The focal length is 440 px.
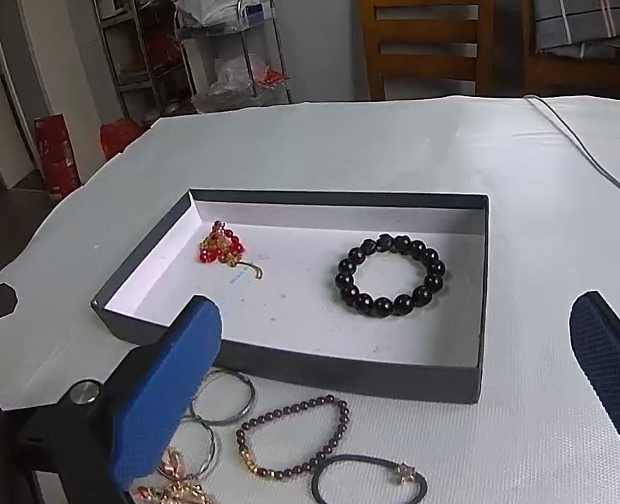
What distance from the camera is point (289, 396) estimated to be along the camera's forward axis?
11.01 inches

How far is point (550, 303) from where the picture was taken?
0.921ft

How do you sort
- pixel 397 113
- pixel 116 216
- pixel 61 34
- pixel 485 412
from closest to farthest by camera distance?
pixel 485 412, pixel 116 216, pixel 397 113, pixel 61 34

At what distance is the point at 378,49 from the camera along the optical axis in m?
1.21

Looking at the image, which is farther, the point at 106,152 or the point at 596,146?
the point at 106,152

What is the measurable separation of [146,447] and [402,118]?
1.836ft

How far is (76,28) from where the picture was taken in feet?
6.78

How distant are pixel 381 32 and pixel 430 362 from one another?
3.814ft

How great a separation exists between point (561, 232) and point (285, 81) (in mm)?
1160

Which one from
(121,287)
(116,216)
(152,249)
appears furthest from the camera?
(116,216)

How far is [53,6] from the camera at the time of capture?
6.124 feet

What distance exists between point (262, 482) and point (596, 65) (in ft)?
3.88

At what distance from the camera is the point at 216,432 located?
267 mm

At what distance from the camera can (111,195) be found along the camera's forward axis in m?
0.57

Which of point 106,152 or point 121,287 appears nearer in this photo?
point 121,287

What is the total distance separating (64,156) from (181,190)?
79.49 inches

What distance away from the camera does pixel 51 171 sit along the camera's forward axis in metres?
2.14

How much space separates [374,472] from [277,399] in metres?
0.08

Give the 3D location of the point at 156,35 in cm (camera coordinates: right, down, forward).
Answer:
(-97.4, -122.8, 225.6)

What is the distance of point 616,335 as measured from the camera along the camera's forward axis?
77 mm

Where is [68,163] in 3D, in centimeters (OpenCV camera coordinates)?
(-137.0, -42.0, 213.1)

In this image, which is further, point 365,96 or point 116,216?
point 365,96

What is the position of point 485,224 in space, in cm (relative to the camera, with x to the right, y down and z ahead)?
(13.6, -1.9, 32.0)
